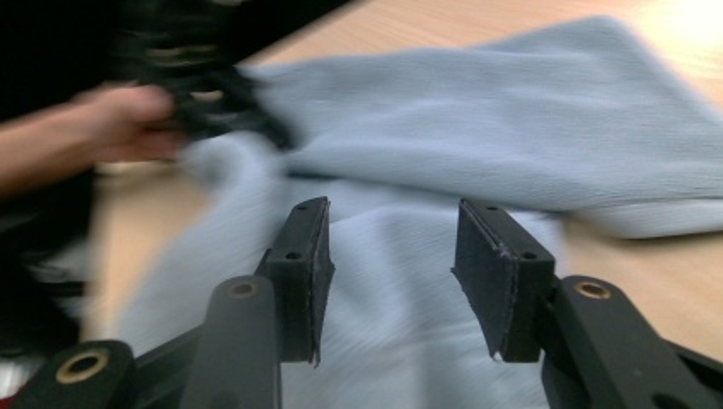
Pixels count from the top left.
### Find the towel and give the pixel.
[476, 109]

### need distance pixel [447, 63] to pixel [500, 195]
Roughly 16.5 cm in a straight line.

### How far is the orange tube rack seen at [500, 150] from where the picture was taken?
I don't see the orange tube rack anywhere in the frame.

